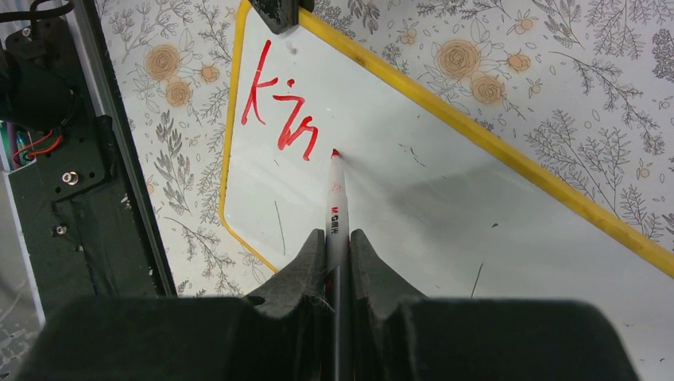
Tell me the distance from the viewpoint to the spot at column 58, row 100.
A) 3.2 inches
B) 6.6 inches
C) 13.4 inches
C) 13.4 inches

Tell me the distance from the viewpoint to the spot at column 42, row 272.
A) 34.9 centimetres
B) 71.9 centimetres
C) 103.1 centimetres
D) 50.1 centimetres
A) 34.9 centimetres

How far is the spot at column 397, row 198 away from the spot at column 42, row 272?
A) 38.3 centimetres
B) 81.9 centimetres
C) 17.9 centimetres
A) 38.3 centimetres

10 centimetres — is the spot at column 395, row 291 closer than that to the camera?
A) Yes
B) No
A) Yes

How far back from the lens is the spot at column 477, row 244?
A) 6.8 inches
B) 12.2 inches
A) 6.8 inches

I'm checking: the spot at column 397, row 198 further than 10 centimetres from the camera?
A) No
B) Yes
B) Yes

